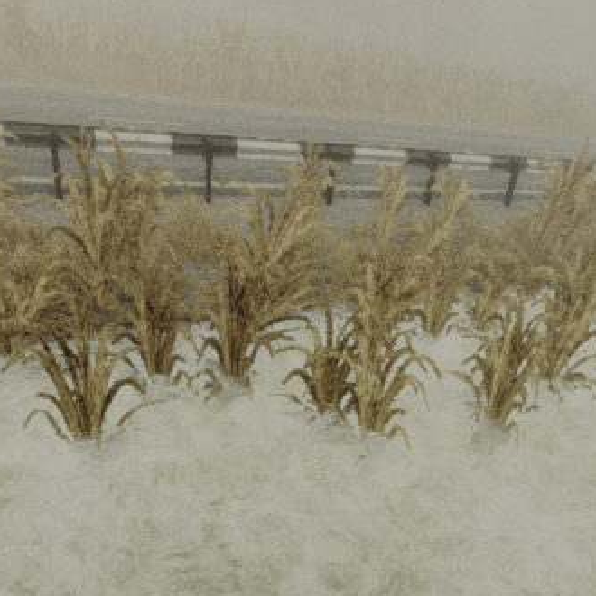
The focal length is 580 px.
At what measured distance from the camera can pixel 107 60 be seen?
1905 centimetres

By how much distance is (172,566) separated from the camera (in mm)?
4216

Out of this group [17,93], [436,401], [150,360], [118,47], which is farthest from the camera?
[118,47]

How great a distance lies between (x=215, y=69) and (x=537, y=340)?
54.8 feet

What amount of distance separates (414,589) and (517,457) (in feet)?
7.01

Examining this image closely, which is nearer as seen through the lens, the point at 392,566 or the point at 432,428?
the point at 392,566

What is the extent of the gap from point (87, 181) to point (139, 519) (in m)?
2.79

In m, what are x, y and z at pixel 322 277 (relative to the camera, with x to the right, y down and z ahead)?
(0.33, -0.21, 7.02)

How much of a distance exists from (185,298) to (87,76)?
42.1ft

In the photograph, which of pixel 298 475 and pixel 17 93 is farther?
pixel 17 93

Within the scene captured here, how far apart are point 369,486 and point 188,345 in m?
2.46

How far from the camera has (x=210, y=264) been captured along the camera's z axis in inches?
287

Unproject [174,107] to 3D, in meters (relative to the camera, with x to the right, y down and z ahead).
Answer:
(-2.71, -4.27, 14.62)

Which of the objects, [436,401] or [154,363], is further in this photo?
[436,401]

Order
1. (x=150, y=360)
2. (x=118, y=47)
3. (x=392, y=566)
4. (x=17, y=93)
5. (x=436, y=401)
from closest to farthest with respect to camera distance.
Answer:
(x=392, y=566) → (x=150, y=360) → (x=436, y=401) → (x=17, y=93) → (x=118, y=47)

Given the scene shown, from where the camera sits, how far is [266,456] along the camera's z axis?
17.7 ft

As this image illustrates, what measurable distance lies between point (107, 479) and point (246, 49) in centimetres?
1572

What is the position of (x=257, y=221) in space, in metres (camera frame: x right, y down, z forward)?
(-0.35, -0.69, 5.78)

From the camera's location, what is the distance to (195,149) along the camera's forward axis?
9.18 meters

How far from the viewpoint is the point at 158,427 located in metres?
5.65

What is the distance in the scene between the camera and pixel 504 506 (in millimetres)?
4953
